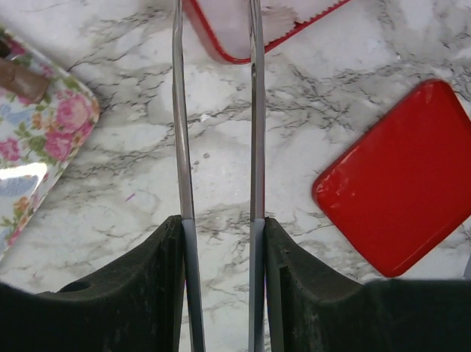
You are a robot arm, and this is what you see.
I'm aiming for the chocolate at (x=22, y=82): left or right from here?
left
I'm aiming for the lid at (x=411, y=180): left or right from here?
right
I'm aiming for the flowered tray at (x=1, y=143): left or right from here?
left
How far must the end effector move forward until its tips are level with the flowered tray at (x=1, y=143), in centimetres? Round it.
about 12 cm
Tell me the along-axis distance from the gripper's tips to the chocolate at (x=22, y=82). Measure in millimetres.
about 136 mm
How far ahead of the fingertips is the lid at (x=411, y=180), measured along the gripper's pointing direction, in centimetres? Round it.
about 16 cm
